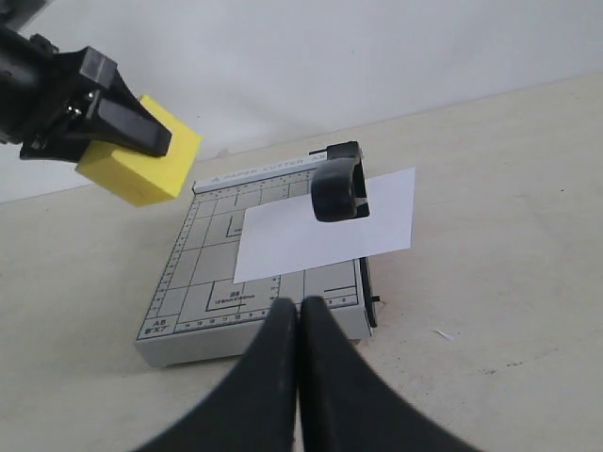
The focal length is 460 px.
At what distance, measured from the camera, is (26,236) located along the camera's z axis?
65.0 cm

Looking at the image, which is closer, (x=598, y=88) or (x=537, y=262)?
(x=537, y=262)

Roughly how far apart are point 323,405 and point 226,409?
0.015m

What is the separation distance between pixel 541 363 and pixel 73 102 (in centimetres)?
33.4

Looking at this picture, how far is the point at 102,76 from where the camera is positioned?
285 mm

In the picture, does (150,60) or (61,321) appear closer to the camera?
(61,321)

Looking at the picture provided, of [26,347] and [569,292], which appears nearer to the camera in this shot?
[569,292]

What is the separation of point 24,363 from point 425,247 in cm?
38.2

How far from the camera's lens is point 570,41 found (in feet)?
1.828

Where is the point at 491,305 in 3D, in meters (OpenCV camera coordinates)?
(0.141, 0.073, 0.344)

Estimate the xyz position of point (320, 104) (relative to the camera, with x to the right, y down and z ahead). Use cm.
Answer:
(2.8, -13.6, 62.0)

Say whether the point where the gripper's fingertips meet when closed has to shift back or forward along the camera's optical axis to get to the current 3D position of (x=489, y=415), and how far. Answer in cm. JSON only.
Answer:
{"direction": "forward", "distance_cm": 16.0}

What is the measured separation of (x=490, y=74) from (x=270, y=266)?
1.298 ft

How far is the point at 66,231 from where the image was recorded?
629 millimetres

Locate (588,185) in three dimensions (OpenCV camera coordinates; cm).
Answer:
(25.9, -1.9, 42.0)

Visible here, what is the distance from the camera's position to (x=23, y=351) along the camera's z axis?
1.465ft

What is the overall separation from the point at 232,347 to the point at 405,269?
0.157 metres

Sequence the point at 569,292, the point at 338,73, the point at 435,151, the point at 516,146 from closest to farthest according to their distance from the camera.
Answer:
the point at 569,292 < the point at 516,146 < the point at 435,151 < the point at 338,73

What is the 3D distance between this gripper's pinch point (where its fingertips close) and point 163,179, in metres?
0.229

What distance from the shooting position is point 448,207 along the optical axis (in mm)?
449

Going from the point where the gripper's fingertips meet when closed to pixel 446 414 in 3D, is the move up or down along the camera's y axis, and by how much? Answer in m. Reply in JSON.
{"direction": "down", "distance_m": 0.096}

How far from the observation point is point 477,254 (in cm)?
38.9

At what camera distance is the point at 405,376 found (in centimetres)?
31.6

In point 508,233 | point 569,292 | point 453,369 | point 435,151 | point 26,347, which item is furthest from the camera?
point 435,151

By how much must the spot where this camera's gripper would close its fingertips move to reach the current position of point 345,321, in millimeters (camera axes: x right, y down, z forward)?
(33, 51, 214)

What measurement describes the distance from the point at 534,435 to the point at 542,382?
0.116 feet

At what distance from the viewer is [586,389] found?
0.276m
